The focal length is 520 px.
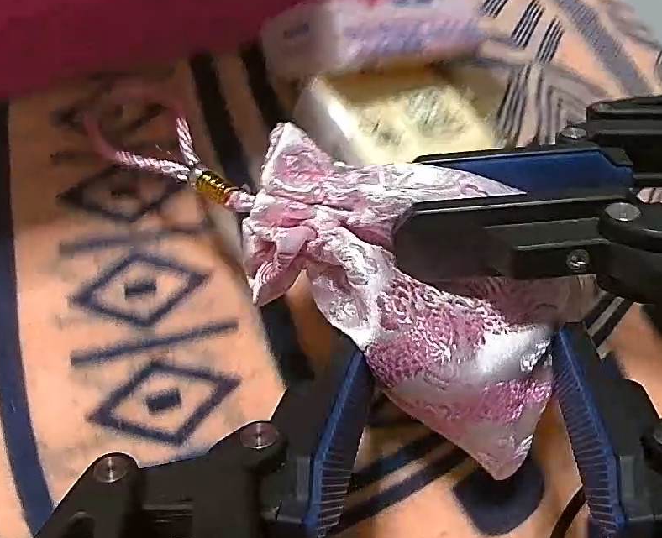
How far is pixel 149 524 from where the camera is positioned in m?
0.072

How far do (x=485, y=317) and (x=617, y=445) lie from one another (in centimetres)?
4.4

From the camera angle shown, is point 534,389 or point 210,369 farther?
point 210,369

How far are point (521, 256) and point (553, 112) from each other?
20.2 centimetres

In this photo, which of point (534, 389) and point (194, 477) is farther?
point (534, 389)

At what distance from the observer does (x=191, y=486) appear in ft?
0.249

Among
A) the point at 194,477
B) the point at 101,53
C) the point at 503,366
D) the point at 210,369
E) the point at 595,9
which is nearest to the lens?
the point at 194,477

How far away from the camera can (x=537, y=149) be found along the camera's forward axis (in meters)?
0.116

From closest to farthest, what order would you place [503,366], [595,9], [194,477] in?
[194,477] → [503,366] → [595,9]

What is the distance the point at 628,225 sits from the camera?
0.079 m

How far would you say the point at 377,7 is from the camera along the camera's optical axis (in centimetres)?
15.3

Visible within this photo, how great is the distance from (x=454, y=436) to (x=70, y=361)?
0.098 meters

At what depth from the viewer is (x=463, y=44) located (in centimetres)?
17.5

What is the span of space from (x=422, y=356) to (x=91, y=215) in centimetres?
10.3

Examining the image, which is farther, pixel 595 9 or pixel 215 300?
pixel 595 9

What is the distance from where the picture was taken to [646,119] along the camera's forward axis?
120 mm

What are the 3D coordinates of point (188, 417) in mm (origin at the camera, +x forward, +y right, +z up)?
(127, -38, -38)

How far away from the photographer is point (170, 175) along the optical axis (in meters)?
0.158

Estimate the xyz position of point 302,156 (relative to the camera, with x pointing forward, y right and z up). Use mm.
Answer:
(123, -7, 27)

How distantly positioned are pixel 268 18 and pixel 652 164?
149 mm

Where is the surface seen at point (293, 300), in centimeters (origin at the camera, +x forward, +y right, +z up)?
(15.3, -1.1, -0.9)

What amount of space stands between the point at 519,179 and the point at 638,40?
374mm

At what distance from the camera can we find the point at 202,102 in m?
0.175
